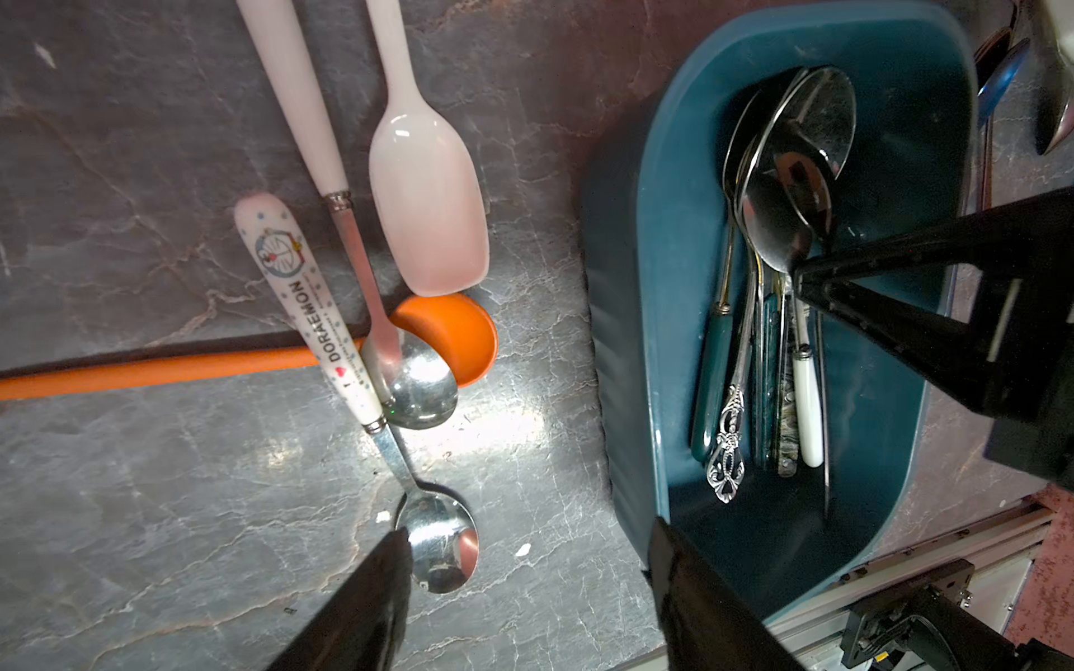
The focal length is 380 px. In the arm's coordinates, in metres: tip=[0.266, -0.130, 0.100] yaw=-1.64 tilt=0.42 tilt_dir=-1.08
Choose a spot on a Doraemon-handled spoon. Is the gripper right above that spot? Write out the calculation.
Doraemon-handled spoon: at (302, 291)
Going straight down, the gripper lands at: (466, 402)
Error right in the picture ≈ -0.055 m
Error up in the picture ≈ 0.055 m
Picture right, in the arm's axes = (cos(yaw), sin(yaw)) = (cos(-1.64), sin(-1.64)) = (-0.069, -0.998)
Picture up, in the arm's axes = (-sin(yaw), cos(yaw)) = (0.998, -0.069)
Move = error right × picture right + error up × picture up = -0.055 × (-0.069, -0.998) + 0.055 × (0.998, -0.069) = (0.059, 0.051) m
New position = tip + move = (0.266, -0.130) + (0.059, 0.051) = (0.325, -0.079) m
Length of the move = √(0.059² + 0.051²) = 0.078 m
Lined up (within 0.02 m)? 0.078 ≥ 0.02, so no
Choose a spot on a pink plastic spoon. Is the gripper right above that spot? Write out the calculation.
Pink plastic spoon: at (427, 203)
Going straight down, the gripper lands at: (466, 402)
Error right in the picture ≈ -0.013 m
Error up in the picture ≈ 0.081 m
Picture right, in the arm's axes = (cos(yaw), sin(yaw)) = (cos(-1.64), sin(-1.64)) = (-0.069, -0.998)
Picture up, in the arm's axes = (-sin(yaw), cos(yaw)) = (0.998, -0.069)
Move = error right × picture right + error up × picture up = -0.013 × (-0.069, -0.998) + 0.081 × (0.998, -0.069) = (0.082, 0.007) m
New position = tip + move = (0.266, -0.130) + (0.082, 0.007) = (0.348, -0.123) m
Length of the move = √(0.082² + 0.007²) = 0.082 m
Lined up (within 0.02 m)? 0.082 ≥ 0.02, so no
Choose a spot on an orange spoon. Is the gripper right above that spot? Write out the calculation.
Orange spoon: at (453, 331)
Going straight down, the gripper lands at: (466, 402)
Error right in the picture ≈ -0.005 m
Error up in the picture ≈ 0.036 m
Picture right, in the arm's axes = (cos(yaw), sin(yaw)) = (cos(-1.64), sin(-1.64)) = (-0.069, -0.998)
Picture up, in the arm's axes = (-sin(yaw), cos(yaw)) = (0.998, -0.069)
Move = error right × picture right + error up × picture up = -0.005 × (-0.069, -0.998) + 0.036 × (0.998, -0.069) = (0.036, 0.003) m
New position = tip + move = (0.266, -0.130) + (0.036, 0.003) = (0.302, -0.127) m
Length of the move = √(0.036² + 0.003²) = 0.036 m
Lined up (within 0.02 m)? 0.036 ≥ 0.02, so no
